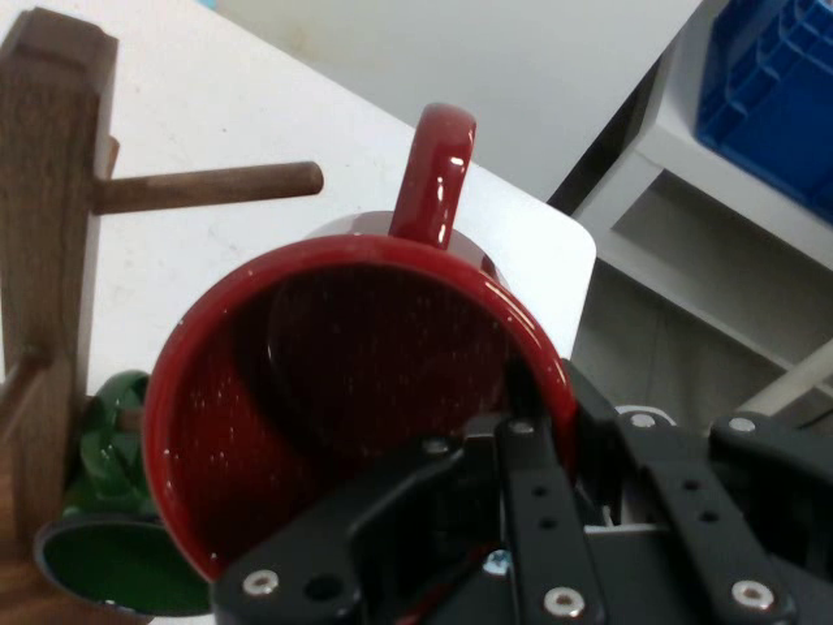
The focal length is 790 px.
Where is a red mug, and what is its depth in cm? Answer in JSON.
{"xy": [345, 345], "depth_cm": 23.0}
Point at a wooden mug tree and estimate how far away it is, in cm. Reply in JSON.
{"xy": [59, 149], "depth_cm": 17.9}
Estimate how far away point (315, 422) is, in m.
0.236
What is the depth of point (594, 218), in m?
1.212
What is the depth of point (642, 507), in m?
0.129
